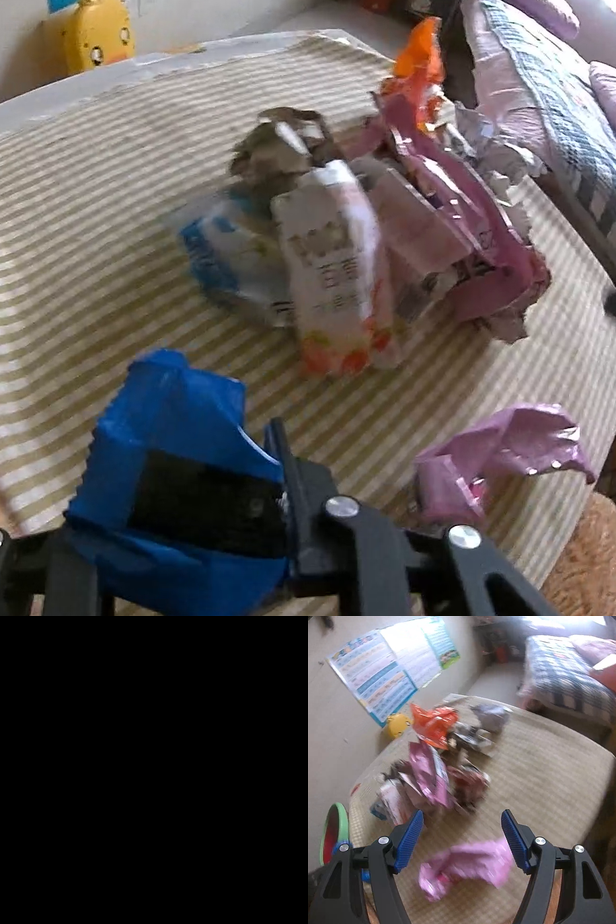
dist the yellow duck toy at pixel (x=97, y=36) to the striped tablecloth at pixel (x=73, y=259) - 56.4 cm
point (x=447, y=308) distance to camera - 26.1 cm
viewer distance to point (x=138, y=247) - 21.2 cm
the striped tablecloth at pixel (x=73, y=259) depth from viewpoint - 19.7 cm
distance camera to point (x=90, y=594) - 4.7 cm
distance from point (x=396, y=464) to the crumpled blue wrapper at pixel (x=177, y=436) - 15.3 cm
direct distance point (x=316, y=218)–point (x=90, y=594) - 16.2 cm
distance from camera to point (x=532, y=451) - 19.3 cm
